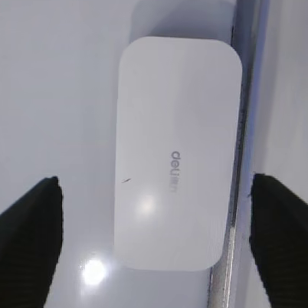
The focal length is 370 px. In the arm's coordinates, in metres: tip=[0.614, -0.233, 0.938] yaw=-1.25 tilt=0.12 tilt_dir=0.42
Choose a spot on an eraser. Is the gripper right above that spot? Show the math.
Eraser: at (177, 152)
Where the gripper would land: (154, 129)
Gap right in the picture ≈ 0.012 m
Gap up in the picture ≈ -0.012 m
Picture right, in the arm's axes = (cos(yaw), sin(yaw)) = (cos(-1.25), sin(-1.25)) = (0.315, -0.949)
Picture up, in the arm's axes = (-sin(yaw), cos(yaw)) = (0.949, 0.315)
Move = gap right * picture right + gap up * picture up = 0.012 * (0.315, -0.949) + (-0.012) * (0.949, 0.315) = (-0.008, -0.015) m
New position = tip + move = (0.614, -0.233) + (-0.008, -0.015) = (0.606, -0.248) m
Length of the move = sqrt((-0.008)^2 + (-0.015)^2) = 0.017 m
Lined up (within 0.02 m)? 0.017 < 0.02, so yes
